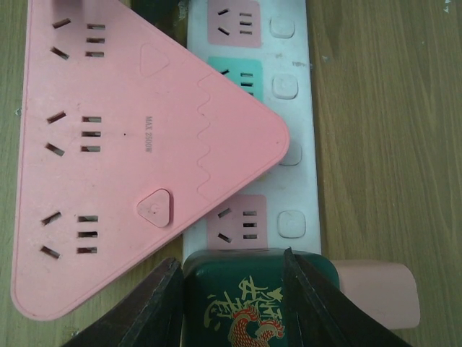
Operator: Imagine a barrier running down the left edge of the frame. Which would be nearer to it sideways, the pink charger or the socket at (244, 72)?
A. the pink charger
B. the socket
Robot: A.
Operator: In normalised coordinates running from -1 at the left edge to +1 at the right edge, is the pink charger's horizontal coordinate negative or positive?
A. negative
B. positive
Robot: A.
